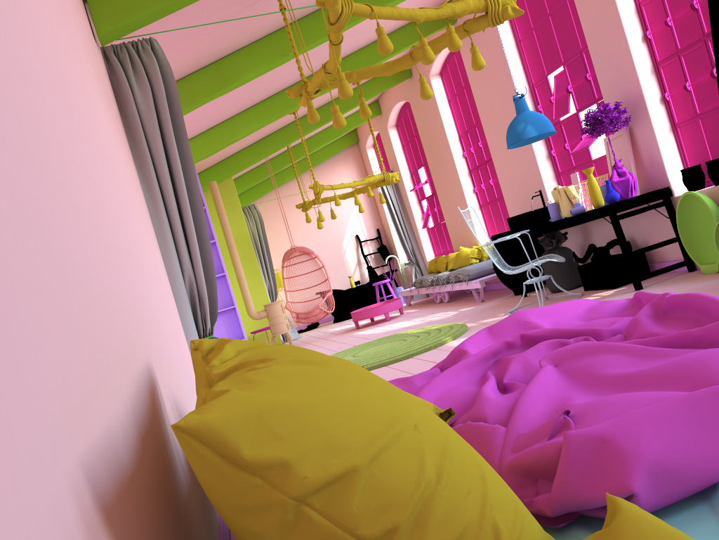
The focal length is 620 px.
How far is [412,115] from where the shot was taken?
1171 cm

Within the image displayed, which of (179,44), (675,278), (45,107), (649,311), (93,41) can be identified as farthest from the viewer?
(675,278)

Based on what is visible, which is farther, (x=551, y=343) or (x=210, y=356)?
(x=551, y=343)

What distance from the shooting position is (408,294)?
1163 centimetres

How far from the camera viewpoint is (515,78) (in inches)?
307

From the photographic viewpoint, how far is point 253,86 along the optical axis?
7.22 m

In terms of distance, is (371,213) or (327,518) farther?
(371,213)

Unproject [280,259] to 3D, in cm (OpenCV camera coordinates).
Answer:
(-180, -41, 1415)

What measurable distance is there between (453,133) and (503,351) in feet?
26.8

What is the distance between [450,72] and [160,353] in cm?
865

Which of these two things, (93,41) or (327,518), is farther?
(93,41)

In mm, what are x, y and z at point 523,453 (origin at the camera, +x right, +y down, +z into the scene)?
(376, 405, 1428)

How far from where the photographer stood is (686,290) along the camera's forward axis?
4889mm

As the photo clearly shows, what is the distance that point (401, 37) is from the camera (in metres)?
8.45

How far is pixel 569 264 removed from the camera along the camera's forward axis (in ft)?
23.1

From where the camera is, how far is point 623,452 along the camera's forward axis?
123 cm

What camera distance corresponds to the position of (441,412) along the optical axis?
187 cm

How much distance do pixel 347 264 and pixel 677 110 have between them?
9.41 meters

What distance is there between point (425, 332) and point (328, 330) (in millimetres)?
5121

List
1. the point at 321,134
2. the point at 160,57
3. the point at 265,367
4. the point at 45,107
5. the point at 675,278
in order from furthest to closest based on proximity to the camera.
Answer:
the point at 321,134 → the point at 675,278 → the point at 160,57 → the point at 45,107 → the point at 265,367

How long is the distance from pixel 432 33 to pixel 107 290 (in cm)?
811

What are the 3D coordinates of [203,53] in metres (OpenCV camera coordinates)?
(-1.38, -1.98, 5.54)

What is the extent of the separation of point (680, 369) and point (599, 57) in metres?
5.45
